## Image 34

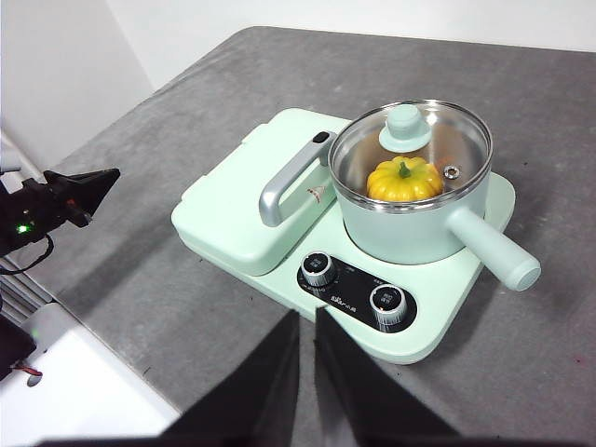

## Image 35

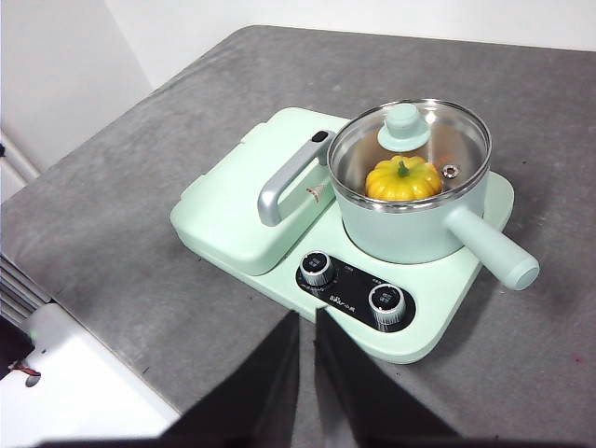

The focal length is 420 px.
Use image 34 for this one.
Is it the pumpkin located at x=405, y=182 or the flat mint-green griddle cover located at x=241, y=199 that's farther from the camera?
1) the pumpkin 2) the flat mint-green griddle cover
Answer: 2)
